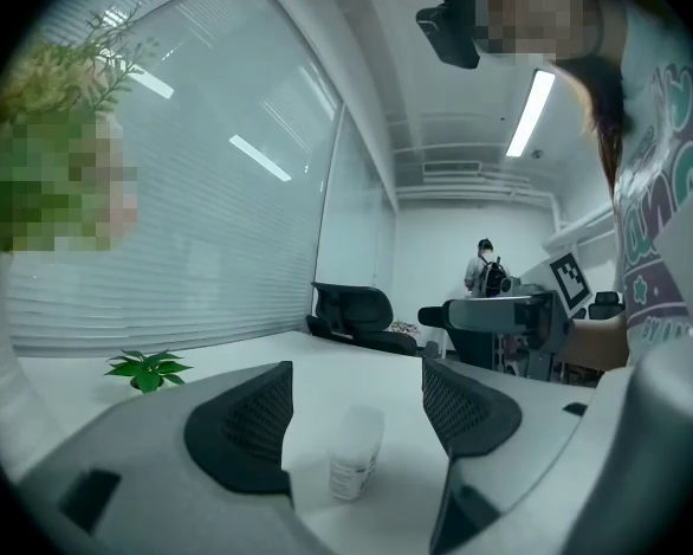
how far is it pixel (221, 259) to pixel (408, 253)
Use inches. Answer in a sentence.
The distance from pixel (221, 259) to pixel (408, 253) is 107 in.
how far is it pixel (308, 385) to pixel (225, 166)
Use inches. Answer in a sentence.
The distance from pixel (308, 385) to pixel (225, 166) is 25 in.
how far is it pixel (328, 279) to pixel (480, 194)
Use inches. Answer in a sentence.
The distance from pixel (328, 279) to pixel (480, 194) is 112 in.
